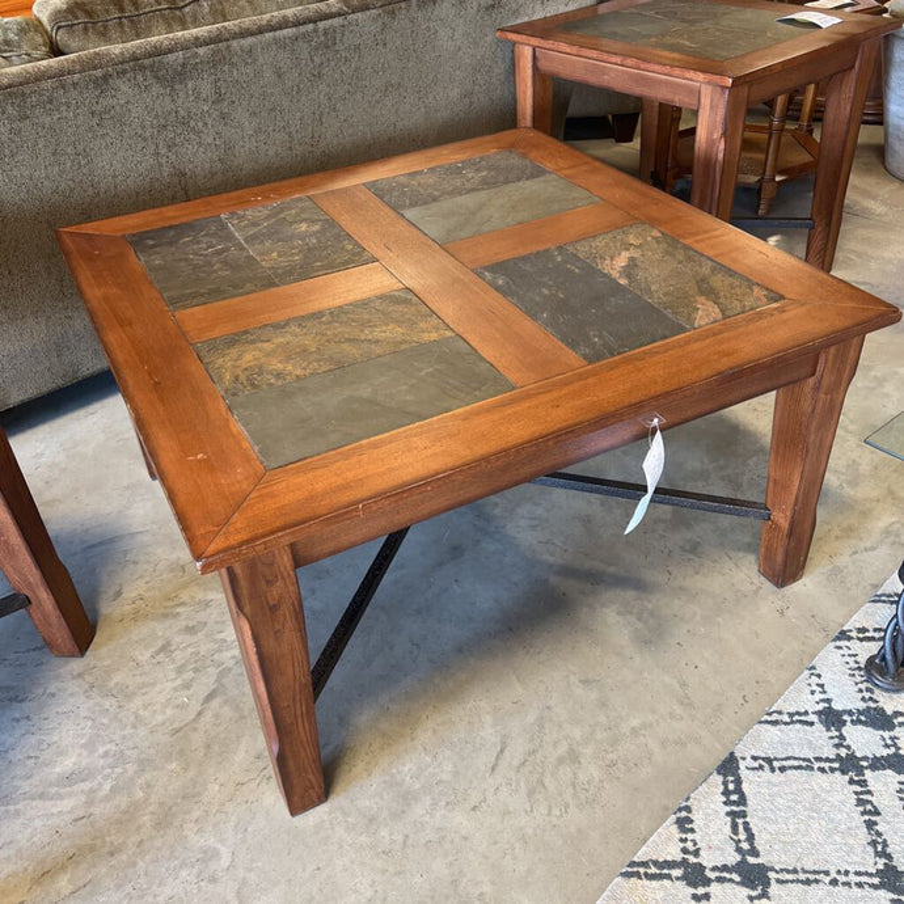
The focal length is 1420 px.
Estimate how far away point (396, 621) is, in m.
2.152
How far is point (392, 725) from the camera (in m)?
1.981
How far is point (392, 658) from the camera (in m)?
2.088
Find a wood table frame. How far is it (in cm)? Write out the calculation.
Location: (465, 438)
Edges: (151, 457), (898, 313)
Span in the image = sqrt((898 - 151)^2 + (457 - 313)^2) = 761 px
True span ≈ 95.8 cm
Distance = focal length * true span / span in the image = 1420 * 95.8 / 761 = 178.8 cm
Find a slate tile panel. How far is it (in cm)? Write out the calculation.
Location: (363, 398)
Edges: (245, 430), (491, 367)
Span in the image = sqrt((491 - 245)^2 + (430 - 367)^2) = 254 px
True span ≈ 31.1 cm
Distance = focal length * true span / span in the image = 1420 * 31.1 / 254 = 173.9 cm
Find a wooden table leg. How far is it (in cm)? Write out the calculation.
Location: (278, 671)
Edges: (257, 558), (304, 810)
Span in the image = sqrt((304 - 257)^2 + (810 - 558)^2) = 256 px
True span ≈ 30.9 cm
Distance = focal length * true span / span in the image = 1420 * 30.9 / 256 = 171.4 cm
